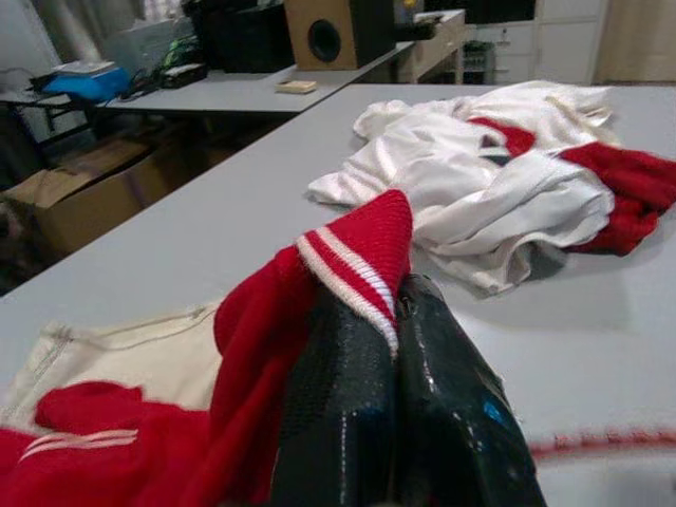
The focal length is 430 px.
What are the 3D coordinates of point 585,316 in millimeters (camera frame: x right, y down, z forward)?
(221, 53, 382)

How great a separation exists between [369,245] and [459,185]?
1.276 feet

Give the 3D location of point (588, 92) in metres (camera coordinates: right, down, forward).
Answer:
(0.413, -0.272, 0.703)

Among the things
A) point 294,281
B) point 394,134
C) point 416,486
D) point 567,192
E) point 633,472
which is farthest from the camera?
point 394,134

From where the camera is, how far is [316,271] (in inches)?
3.13

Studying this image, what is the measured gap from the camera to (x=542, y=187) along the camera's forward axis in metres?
0.388

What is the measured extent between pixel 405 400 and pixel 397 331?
1.1 cm

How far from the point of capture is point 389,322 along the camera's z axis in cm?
6.5

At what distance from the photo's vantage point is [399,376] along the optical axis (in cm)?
6.2

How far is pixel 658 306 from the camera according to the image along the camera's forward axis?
1.243ft

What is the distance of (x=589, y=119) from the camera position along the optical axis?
26.94 inches

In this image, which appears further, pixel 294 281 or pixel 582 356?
pixel 582 356

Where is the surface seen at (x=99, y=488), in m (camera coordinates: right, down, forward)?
(-0.126, 0.122, 0.228)

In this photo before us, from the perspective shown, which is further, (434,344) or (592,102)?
(592,102)

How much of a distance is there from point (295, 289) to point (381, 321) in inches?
1.08

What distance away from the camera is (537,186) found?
15.37 inches

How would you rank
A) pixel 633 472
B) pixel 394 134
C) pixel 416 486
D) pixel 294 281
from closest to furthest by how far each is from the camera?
pixel 416 486, pixel 294 281, pixel 633 472, pixel 394 134

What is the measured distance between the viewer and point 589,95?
698mm

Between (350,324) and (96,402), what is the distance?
324mm

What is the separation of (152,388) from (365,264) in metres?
0.363

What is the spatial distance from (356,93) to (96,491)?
942 millimetres

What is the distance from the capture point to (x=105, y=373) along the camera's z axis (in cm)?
40.1
